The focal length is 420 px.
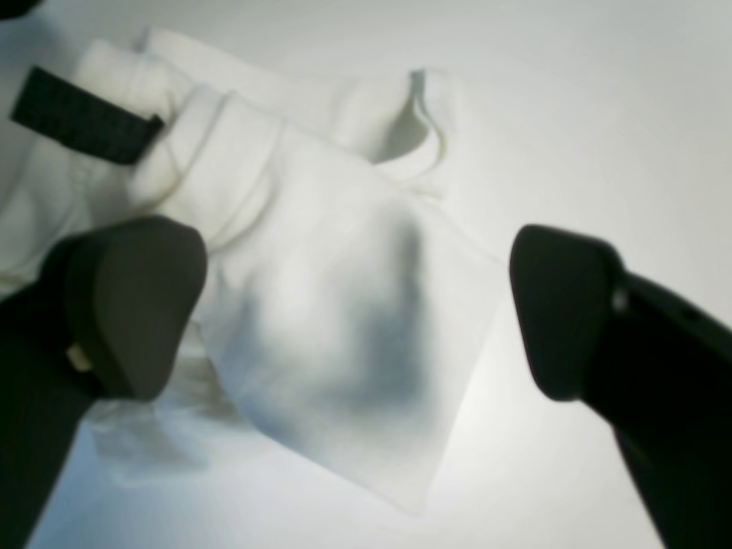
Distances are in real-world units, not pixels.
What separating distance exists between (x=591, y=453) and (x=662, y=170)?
16.8 centimetres

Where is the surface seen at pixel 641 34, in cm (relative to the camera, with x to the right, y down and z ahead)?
(16.4, -14.3, 25.5)

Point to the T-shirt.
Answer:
(329, 259)

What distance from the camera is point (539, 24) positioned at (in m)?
0.251

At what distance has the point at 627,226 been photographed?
9.78 inches

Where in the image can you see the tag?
[84,114]

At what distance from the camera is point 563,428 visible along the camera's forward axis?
0.241 meters

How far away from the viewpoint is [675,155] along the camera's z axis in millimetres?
252

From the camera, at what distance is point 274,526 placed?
0.755 ft

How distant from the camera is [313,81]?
23.5 centimetres

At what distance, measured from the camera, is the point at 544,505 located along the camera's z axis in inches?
9.33

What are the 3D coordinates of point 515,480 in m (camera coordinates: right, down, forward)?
(0.083, 0.115, 0.237)

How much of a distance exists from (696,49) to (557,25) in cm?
8.6

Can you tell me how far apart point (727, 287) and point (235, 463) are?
29.8 centimetres

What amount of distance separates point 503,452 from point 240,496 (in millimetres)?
150

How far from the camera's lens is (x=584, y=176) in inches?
9.78
